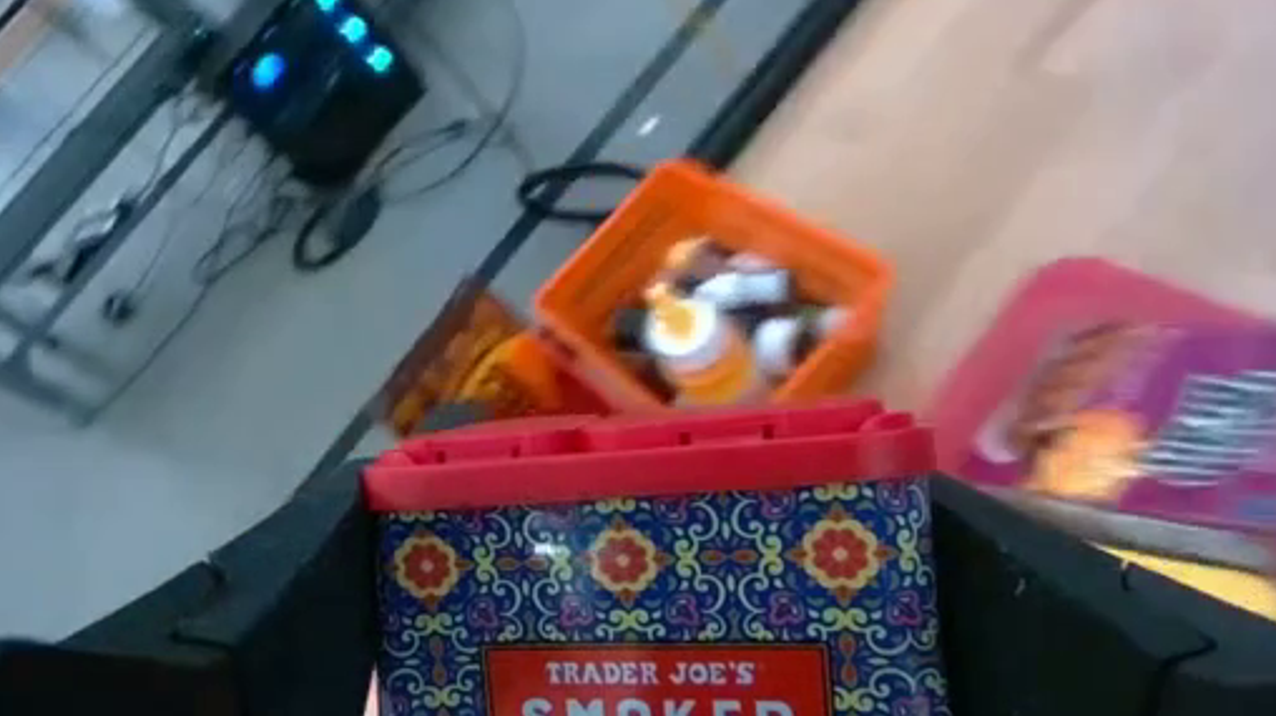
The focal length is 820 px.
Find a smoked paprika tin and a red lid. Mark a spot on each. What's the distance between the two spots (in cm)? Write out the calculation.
Smoked paprika tin: at (659, 586), depth ≈ 8.4 cm
Red lid: at (541, 461), depth ≈ 8.8 cm
Offset in the image plane ≈ 1.8 cm
Depth offset = 8.8 - 8.4 = 0.4 cm
Straight-line distance = sqrt(offset in the image plane^2 + depth offset^2) = sqrt(1.8^2 + 0.4^2) = 1.8 cm
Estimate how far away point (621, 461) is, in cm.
8.6
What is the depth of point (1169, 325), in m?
0.263
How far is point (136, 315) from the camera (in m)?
2.621
